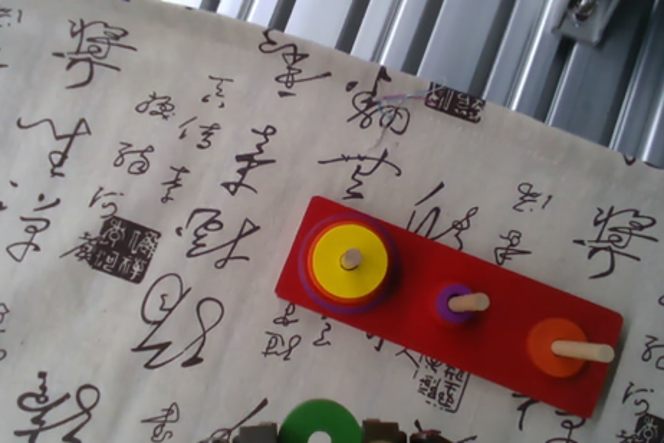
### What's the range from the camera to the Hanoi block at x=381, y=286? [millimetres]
about 318 millimetres

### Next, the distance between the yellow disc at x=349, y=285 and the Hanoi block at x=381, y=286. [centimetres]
about 1.6 centimetres

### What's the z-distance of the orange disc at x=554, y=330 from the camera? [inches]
about 13.3 inches

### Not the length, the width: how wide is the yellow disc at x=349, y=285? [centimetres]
about 3.6 centimetres

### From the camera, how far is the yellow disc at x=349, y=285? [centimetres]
about 31.4 centimetres

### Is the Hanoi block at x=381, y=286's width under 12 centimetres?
yep

